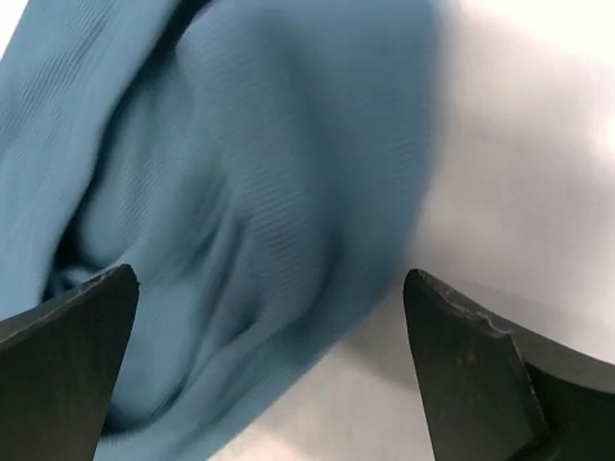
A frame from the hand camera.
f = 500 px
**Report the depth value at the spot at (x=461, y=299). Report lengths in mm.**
Roughly 118mm

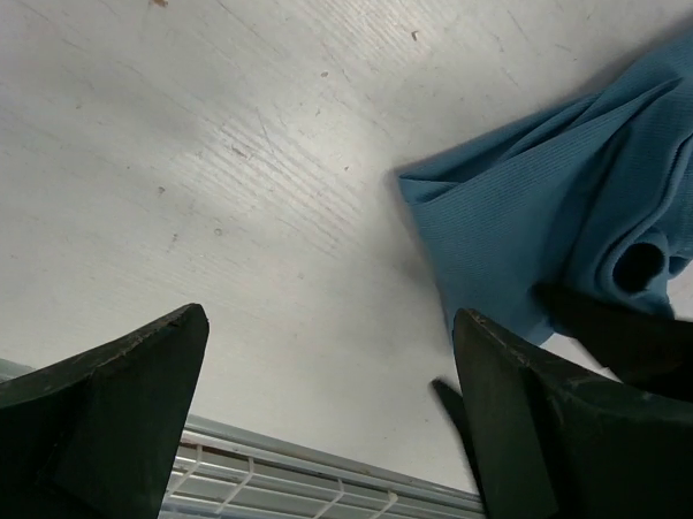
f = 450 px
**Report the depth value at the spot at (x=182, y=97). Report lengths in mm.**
Roughly 193mm

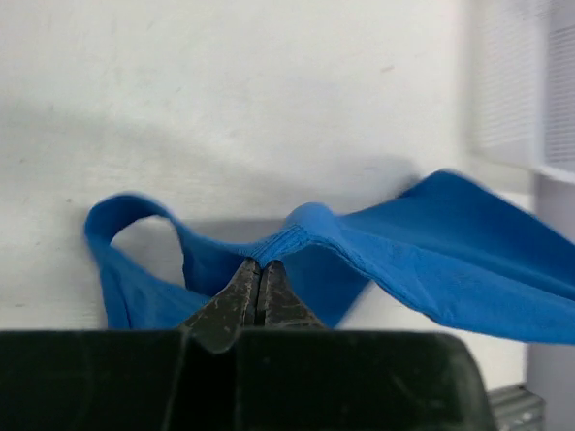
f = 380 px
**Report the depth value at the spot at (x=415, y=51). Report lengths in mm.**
Roughly 552mm

